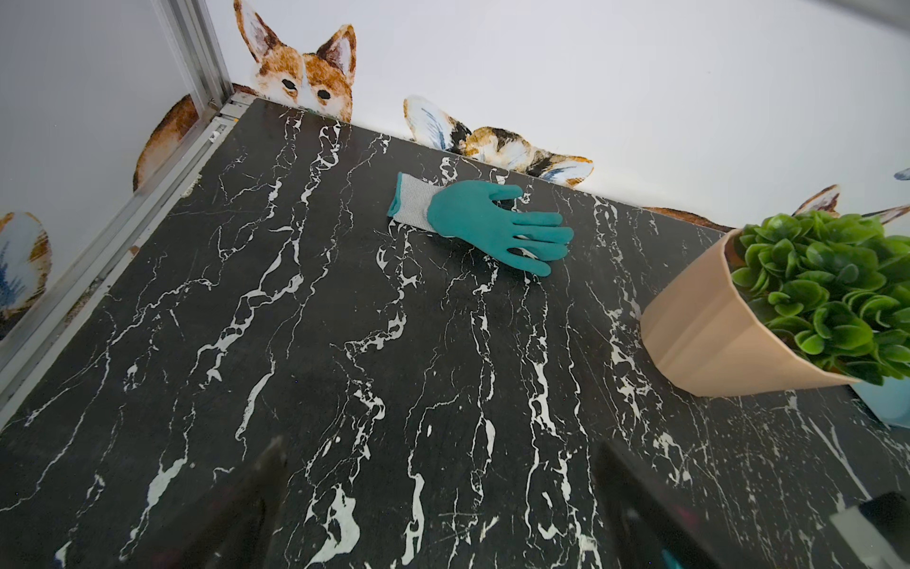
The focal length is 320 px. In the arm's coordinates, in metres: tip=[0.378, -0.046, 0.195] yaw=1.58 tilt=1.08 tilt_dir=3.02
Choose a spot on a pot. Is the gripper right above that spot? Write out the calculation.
Pot: pixel (712, 348)
Going straight down, the gripper lands at: (388, 488)
Offset right in the picture ≈ 0.267 m
Offset up in the picture ≈ 0.096 m
Picture right, in the arm's axes = (cos(yaw), sin(yaw)) = (cos(1.58), sin(1.58)) = (-0.009, 1.000)
Picture up, in the arm's axes = (-sin(yaw), cos(yaw)) = (-1.000, -0.009)
Move = offset right * picture right + offset up * picture up = 0.267 * (-0.009, 1.000) + 0.096 * (-1.000, -0.009) = (-0.098, 0.266) m
New position = tip + move = (0.378, -0.046) + (-0.098, 0.266) = (0.280, 0.220) m
Distance to move = sqrt((-0.098)^2 + 0.266^2) = 0.283 m
Lined up (within 0.02 m)? 0.283 >= 0.02, so no
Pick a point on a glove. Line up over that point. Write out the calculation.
Glove: pixel (456, 210)
Going straight down, the gripper lands at: (388, 488)
Offset right in the picture ≈ 0.051 m
Offset up in the picture ≈ 0.259 m
Picture right, in the arm's axes = (cos(yaw), sin(yaw)) = (cos(1.58), sin(1.58)) = (-0.009, 1.000)
Picture up, in the arm's axes = (-sin(yaw), cos(yaw)) = (-1.000, -0.009)
Move = offset right * picture right + offset up * picture up = 0.051 * (-0.009, 1.000) + 0.259 * (-1.000, -0.009) = (-0.259, 0.049) m
New position = tip + move = (0.378, -0.046) + (-0.259, 0.049) = (0.119, 0.003) m
Distance to move = sqrt((-0.259)^2 + 0.049^2) = 0.264 m
Lined up before the move (within 0.02 m)? 0.264 >= 0.02, so no
